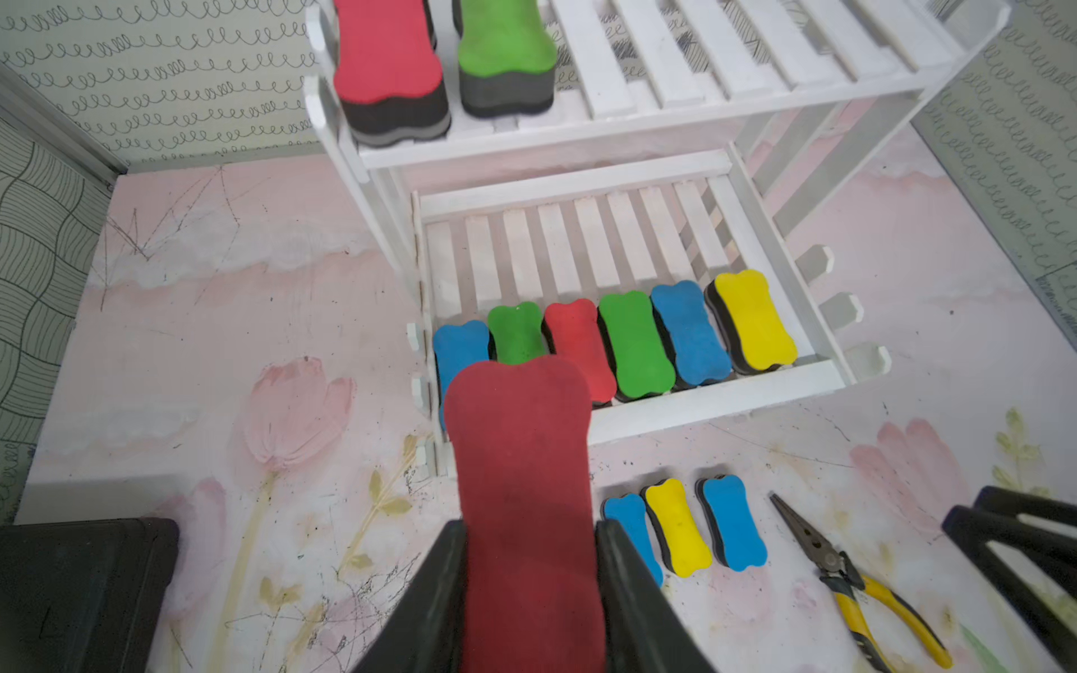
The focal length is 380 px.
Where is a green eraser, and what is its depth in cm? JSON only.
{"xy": [503, 47], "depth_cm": 13.9}
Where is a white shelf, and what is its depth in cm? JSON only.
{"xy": [725, 59], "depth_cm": 17.1}
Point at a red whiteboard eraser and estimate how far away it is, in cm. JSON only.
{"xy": [519, 460], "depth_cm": 9.4}
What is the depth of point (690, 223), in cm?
32.0
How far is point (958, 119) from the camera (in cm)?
56.5
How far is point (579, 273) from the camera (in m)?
0.30
